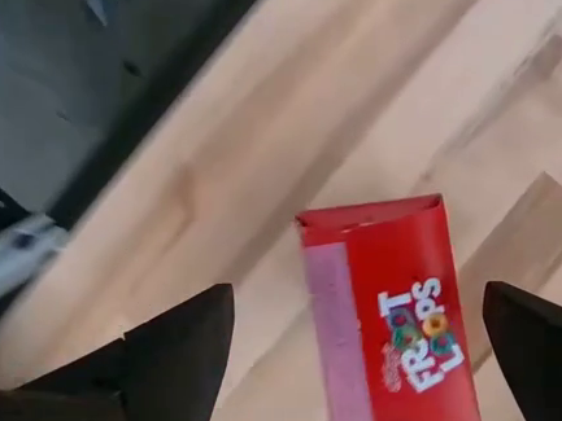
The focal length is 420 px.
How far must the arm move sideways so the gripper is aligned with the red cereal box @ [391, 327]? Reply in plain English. Compared with the fingertips, the red cereal box @ [391, 327] sits off to the side by 0.6 cm to the right.
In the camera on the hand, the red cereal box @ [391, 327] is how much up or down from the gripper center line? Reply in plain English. In the eye-in-hand camera, the up/down gap between the gripper's aim and the red cereal box @ [391, 327] is 0.6 cm down.
